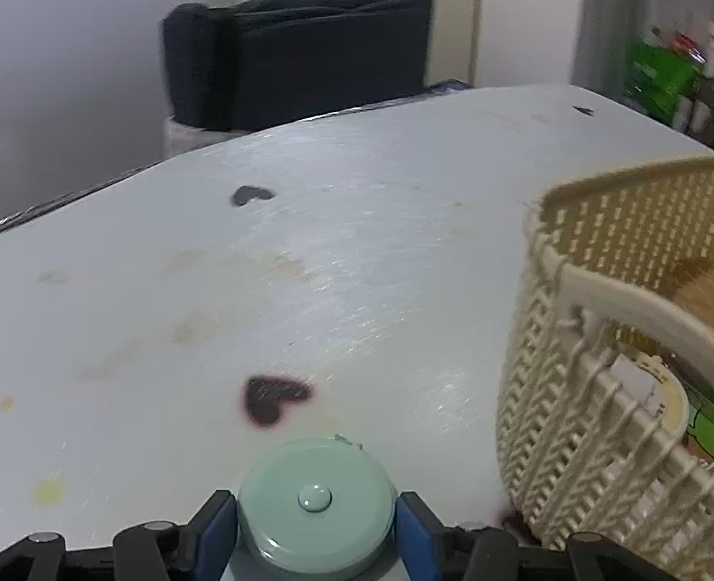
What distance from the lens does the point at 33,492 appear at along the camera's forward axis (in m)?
0.159

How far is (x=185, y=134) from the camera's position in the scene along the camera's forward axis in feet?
1.837

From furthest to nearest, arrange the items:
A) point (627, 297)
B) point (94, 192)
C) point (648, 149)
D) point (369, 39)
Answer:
point (369, 39) → point (648, 149) → point (94, 192) → point (627, 297)

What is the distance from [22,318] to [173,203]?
12.8cm

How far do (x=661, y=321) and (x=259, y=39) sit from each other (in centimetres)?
56.3

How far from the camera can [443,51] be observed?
6.596ft

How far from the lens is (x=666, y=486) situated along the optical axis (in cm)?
9.2

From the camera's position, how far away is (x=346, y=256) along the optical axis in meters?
0.284

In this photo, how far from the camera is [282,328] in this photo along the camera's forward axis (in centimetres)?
23.5

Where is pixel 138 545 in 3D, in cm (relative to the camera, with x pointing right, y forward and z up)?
(-4.1, 8.5, -4.7)

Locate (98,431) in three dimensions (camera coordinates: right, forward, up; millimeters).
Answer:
(-102, 185, -53)

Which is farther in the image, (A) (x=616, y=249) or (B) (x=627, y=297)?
(A) (x=616, y=249)

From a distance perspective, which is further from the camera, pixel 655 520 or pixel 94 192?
pixel 94 192

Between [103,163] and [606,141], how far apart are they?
2.783 ft

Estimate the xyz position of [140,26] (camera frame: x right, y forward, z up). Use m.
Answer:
(-0.378, 0.825, 0.503)

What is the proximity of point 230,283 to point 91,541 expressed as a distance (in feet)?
0.478

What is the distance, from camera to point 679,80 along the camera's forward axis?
151.3 cm

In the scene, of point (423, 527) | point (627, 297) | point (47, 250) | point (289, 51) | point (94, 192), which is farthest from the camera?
point (289, 51)

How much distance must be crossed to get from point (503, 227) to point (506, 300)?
7.4cm

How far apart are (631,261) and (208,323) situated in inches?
7.21

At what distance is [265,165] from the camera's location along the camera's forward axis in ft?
1.231

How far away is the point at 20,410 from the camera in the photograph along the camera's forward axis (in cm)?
19.1

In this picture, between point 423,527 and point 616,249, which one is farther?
point 616,249
